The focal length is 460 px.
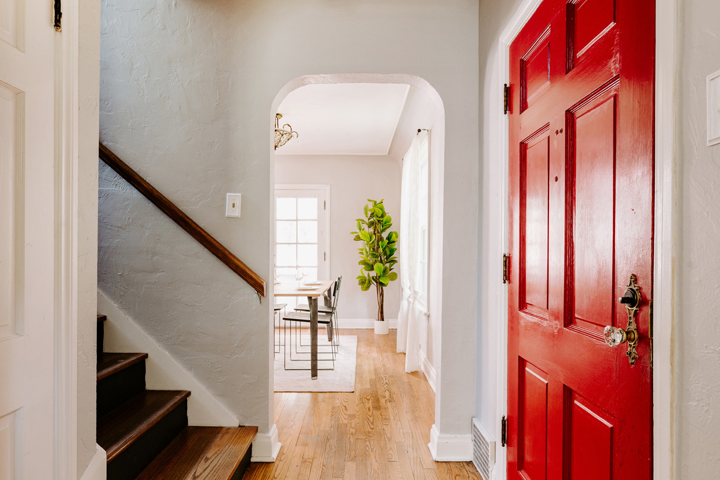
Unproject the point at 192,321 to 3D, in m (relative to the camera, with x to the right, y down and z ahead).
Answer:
(-0.89, 0.43, 2.40)

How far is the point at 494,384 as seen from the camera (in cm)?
208

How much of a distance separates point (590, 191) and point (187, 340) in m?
2.02

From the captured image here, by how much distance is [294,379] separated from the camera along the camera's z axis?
3.98 metres

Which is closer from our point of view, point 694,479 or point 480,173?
point 694,479

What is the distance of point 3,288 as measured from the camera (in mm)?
1146

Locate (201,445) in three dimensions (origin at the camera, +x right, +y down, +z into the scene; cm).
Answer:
(-77, 99, 218)

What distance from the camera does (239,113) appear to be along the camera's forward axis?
7.92ft

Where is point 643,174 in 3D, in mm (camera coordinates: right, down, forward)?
(646, -147, 1057)

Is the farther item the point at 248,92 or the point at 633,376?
the point at 248,92

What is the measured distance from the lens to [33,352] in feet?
4.05

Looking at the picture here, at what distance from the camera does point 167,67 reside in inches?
95.8

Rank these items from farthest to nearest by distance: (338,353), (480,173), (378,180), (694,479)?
1. (378,180)
2. (338,353)
3. (480,173)
4. (694,479)

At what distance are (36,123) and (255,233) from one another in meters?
1.22

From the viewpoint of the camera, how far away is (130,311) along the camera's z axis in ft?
7.94

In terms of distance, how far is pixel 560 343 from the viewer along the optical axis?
148 cm

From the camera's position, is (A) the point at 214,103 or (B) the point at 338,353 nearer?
(A) the point at 214,103

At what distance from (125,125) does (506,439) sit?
243cm

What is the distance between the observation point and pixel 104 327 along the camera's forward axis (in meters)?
2.40

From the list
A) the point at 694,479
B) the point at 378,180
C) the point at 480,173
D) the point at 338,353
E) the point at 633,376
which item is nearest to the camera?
the point at 694,479

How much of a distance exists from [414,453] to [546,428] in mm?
1111

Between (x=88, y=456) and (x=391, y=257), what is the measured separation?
5054 millimetres

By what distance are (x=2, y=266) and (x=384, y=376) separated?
338 cm
